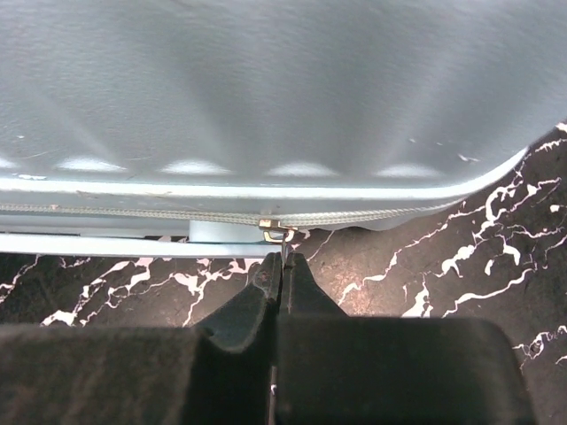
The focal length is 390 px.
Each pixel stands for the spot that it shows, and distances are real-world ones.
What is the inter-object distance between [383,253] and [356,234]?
23 mm

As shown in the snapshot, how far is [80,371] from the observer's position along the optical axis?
32 mm

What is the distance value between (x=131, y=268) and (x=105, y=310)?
0.032m

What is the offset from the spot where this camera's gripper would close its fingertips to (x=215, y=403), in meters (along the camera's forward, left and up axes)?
(-0.102, 0.009, -0.004)

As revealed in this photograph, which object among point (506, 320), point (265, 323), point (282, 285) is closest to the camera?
point (265, 323)

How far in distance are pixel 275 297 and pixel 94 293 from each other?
21.3cm

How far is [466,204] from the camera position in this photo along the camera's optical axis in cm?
27.1

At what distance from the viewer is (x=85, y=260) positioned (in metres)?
0.270

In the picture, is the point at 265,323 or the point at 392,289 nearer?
the point at 265,323

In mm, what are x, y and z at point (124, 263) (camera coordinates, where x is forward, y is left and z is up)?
(269, 109, -35)

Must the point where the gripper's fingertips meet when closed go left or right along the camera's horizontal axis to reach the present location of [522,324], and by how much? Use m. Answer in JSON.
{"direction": "right", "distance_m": 0.165}

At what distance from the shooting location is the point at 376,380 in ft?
0.098

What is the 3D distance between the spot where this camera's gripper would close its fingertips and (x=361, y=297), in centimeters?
13.0

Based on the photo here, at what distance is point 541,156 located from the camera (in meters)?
0.276

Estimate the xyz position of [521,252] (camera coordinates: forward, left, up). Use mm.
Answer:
(264, -170, -29)

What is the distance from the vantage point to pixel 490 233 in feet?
0.875

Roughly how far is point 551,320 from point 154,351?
304mm

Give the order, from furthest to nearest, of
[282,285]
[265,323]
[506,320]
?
[506,320], [282,285], [265,323]

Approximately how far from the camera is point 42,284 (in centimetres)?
26.8

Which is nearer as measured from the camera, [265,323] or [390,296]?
[265,323]

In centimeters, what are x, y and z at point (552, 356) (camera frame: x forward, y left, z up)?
(25.0, -18.5, -9.9)

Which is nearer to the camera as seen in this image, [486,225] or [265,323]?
[265,323]

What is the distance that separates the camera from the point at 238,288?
26.4 cm

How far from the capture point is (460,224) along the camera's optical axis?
26.8 cm

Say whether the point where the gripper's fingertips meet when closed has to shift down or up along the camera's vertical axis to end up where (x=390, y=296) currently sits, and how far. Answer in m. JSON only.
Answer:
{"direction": "down", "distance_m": 0.039}
